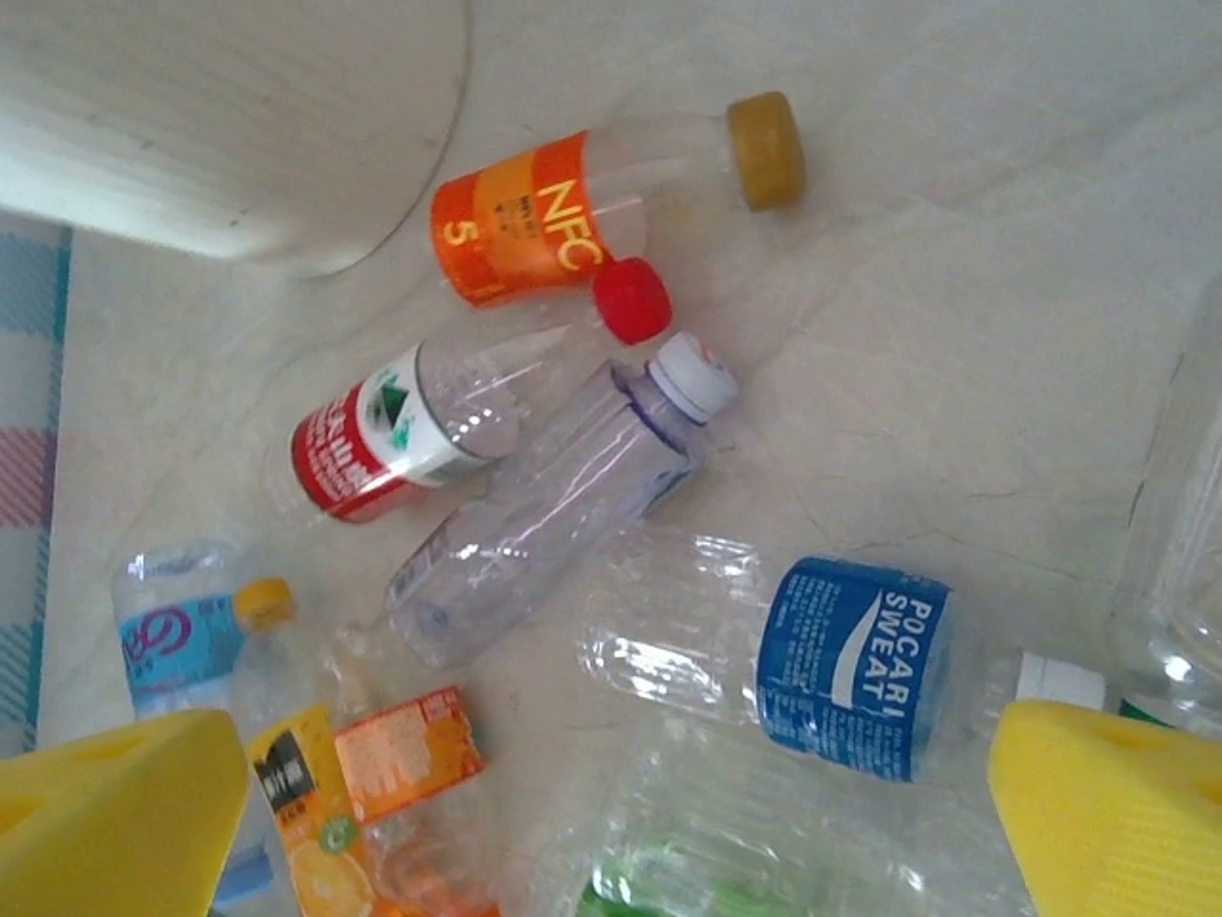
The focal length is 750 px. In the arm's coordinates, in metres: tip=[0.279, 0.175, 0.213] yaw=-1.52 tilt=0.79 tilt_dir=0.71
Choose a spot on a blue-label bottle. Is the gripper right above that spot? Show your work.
Blue-label bottle: at (841, 660)
Where the gripper would land: (872, 642)
Gap right in the image ≈ -0.009 m
Gap up in the image ≈ -0.006 m
Image right, in the arm's axes = (cos(yaw), sin(yaw)) = (cos(-1.52), sin(-1.52)) = (0.051, -0.999)
Image up, in the arm's axes = (-sin(yaw), cos(yaw)) = (0.999, 0.051)
Move = gap right · image right + gap up · image up = -0.009 · (0.051, -0.999) + (-0.006) · (0.999, 0.051) = (-0.006, 0.009) m
Goal = tip + move = (0.279, 0.175) + (-0.006, 0.009) = (0.273, 0.184) m
Length of the move = √((-0.006)² + 0.009²) = 0.011 m
Lined up (within 0.02 m)? 0.011 < 0.02, so yes
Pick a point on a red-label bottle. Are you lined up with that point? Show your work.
Red-label bottle: at (363, 444)
Where the gripper would land: (872, 642)
Gap right in the image ≈ -0.213 m
Gap up in the image ≈ 0.076 m
Image right, in the arm's axes = (cos(yaw), sin(yaw)) = (cos(-1.52), sin(-1.52)) = (0.051, -0.999)
Image up, in the arm's axes = (-sin(yaw), cos(yaw)) = (0.999, 0.051)
Move = gap right · image right + gap up · image up = -0.213 · (0.051, -0.999) + 0.076 · (0.999, 0.051) = (0.065, 0.217) m
Goal = tip + move = (0.279, 0.175) + (0.065, 0.217) = (0.344, 0.392) m
Length of the move = √(0.065² + 0.217²) = 0.227 m
Lined up (within 0.02 m)? 0.227 ≥ 0.02, so no
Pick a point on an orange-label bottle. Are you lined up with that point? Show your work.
Orange-label bottle: at (512, 214)
Where the gripper would land: (872, 642)
Gap right in the image ≈ -0.129 m
Gap up in the image ≈ 0.160 m
Image right, in the arm's axes = (cos(yaw), sin(yaw)) = (cos(-1.52), sin(-1.52)) = (0.051, -0.999)
Image up, in the arm's axes = (-sin(yaw), cos(yaw)) = (0.999, 0.051)
Move = gap right · image right + gap up · image up = -0.129 · (0.051, -0.999) + 0.160 · (0.999, 0.051) = (0.153, 0.137) m
Goal = tip + move = (0.279, 0.175) + (0.153, 0.137) = (0.432, 0.312) m
Length of the move = √(0.153² + 0.137²) = 0.205 m
Lined up (within 0.02 m)? 0.205 ≥ 0.02, so no
